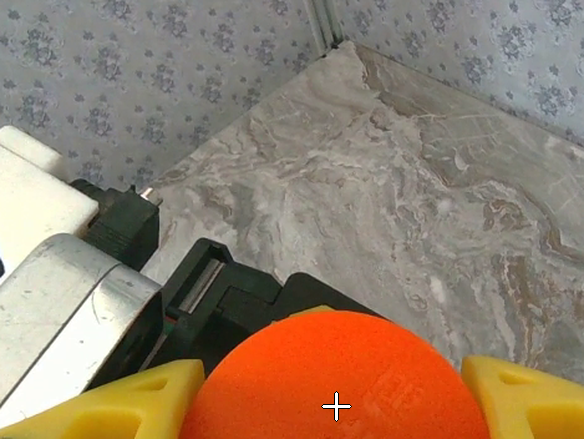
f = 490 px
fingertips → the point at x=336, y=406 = 2.0 cm
